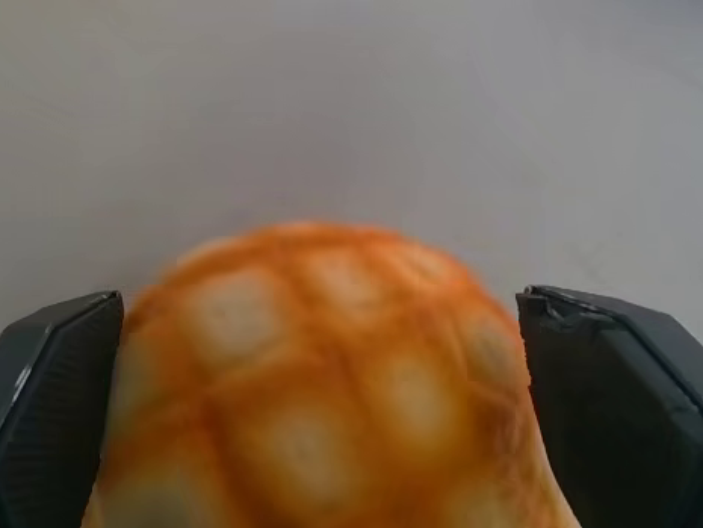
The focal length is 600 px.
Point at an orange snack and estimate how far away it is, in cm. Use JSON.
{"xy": [321, 412], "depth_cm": 7.9}
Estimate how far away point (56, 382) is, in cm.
7.2
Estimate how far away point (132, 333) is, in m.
0.095
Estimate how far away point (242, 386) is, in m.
0.081
